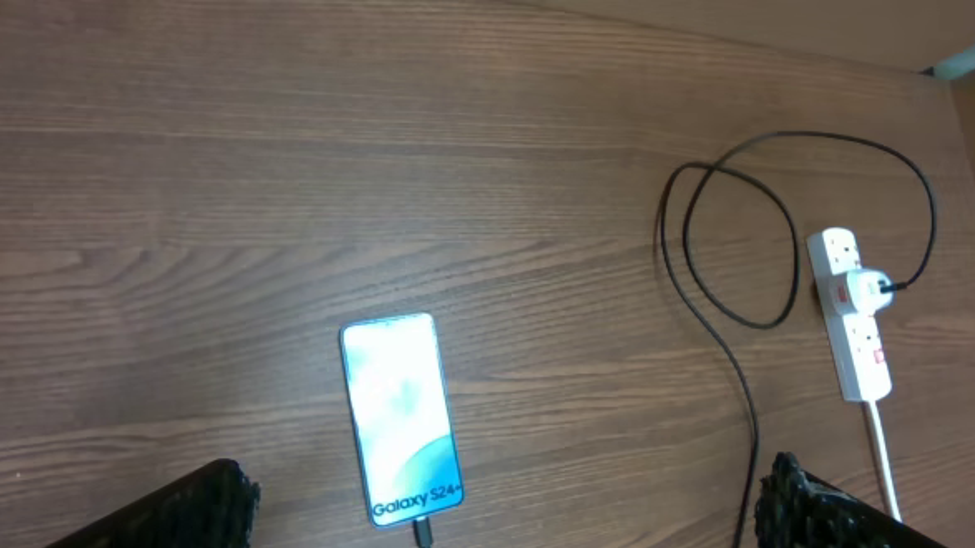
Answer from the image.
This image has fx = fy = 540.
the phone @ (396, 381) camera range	0.43 m
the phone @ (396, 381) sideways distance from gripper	0.09 m left
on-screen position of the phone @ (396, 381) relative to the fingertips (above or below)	above
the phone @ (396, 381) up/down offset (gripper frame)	0.18 m down
